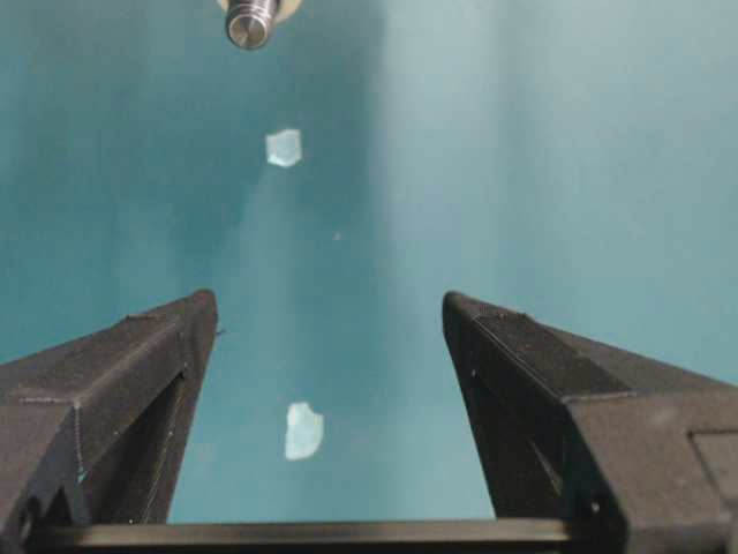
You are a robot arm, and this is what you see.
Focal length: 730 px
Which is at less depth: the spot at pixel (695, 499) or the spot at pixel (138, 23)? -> the spot at pixel (695, 499)
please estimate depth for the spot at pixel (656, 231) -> 21.8 cm
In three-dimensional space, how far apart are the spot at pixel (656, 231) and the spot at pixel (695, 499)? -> 16.7 cm
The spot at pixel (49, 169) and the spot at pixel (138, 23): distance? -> 5.4 cm
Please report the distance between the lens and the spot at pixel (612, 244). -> 21.7 cm
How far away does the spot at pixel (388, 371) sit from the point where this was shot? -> 20.8 cm
